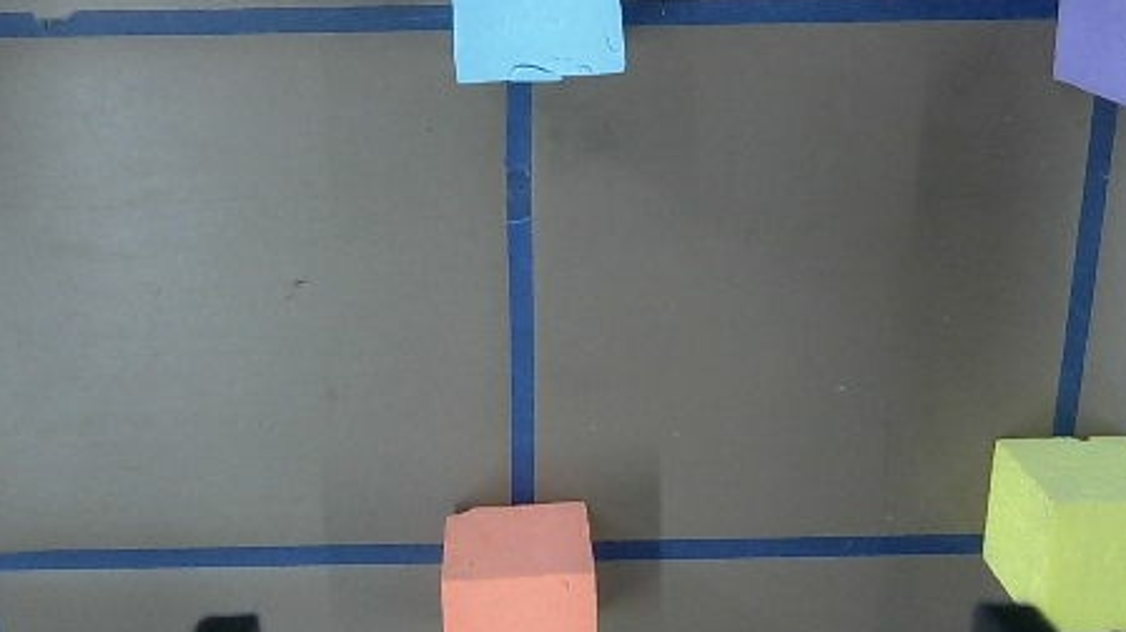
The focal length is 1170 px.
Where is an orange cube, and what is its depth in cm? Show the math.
Position in the image: (515, 565)
Edges: (445, 607), (595, 600)
Size in pixels = √((595 − 445)² + (607 − 600)²) = 150 px
Actual size ≈ 5.9 cm
Distance from the camera = focal length × actual size ÷ size in pixels = 1170 × 5.9 ÷ 150 = 46.0 cm
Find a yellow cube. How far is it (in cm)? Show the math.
Position in the image: (1097, 527)
Edges: (1095, 437), (1095, 630)
Size in pixels = 630 − 437 = 193 px
Actual size ≈ 8.0 cm
Distance from the camera = focal length × actual size ÷ size in pixels = 1170 × 8.0 ÷ 193 = 48.5 cm
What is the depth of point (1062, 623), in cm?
46.5
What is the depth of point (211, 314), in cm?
49.1
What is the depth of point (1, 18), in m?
0.46
